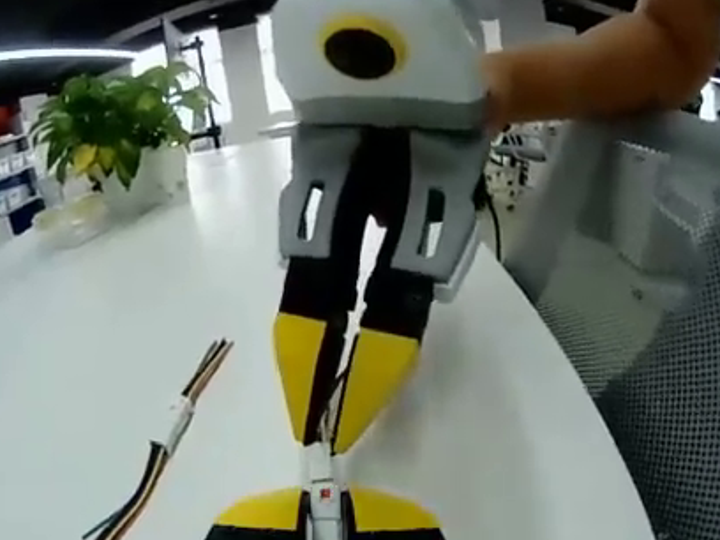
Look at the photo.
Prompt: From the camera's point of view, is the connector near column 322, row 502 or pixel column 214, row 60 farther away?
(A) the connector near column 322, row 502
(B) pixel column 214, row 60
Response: B

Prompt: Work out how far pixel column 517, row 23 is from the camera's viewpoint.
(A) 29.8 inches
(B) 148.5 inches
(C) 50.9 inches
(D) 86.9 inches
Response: B

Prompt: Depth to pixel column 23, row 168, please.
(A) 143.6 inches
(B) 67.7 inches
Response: A

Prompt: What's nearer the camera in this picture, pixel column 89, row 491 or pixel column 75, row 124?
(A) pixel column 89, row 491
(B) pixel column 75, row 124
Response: A

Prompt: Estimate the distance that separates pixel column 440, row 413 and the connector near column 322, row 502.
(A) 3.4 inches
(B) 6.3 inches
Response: A

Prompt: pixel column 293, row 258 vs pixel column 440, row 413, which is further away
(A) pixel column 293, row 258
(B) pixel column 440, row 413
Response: B

